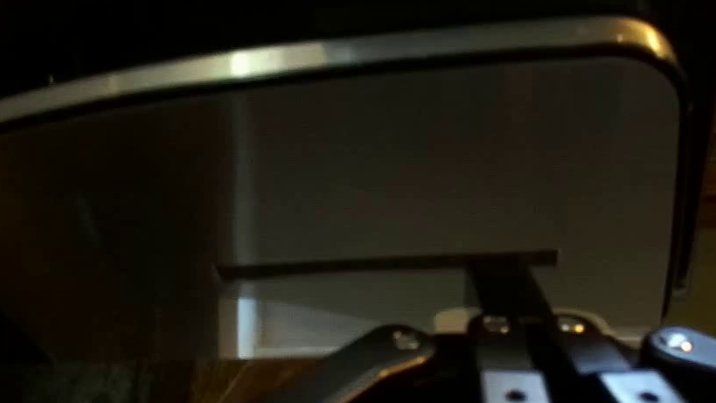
Question: Next: the spot at (670, 398) or the spot at (552, 330), which is closer to the camera?
Answer: The spot at (670, 398).

Question: Estimate the camera's range to the spot at (299, 388). A rough figure will do.
Answer: 11 cm.

Question: Camera distance of the spot at (448, 367)? A rough figure will do.
Answer: 12 cm.

Question: Give me the direct distance from the spot at (448, 367) to the spot at (552, 330). A rough figure will do.
Answer: 2 cm.

Question: Distance, the spot at (565, 325) to the spot at (677, 358)? A rough figure will do.
Answer: 2 cm.

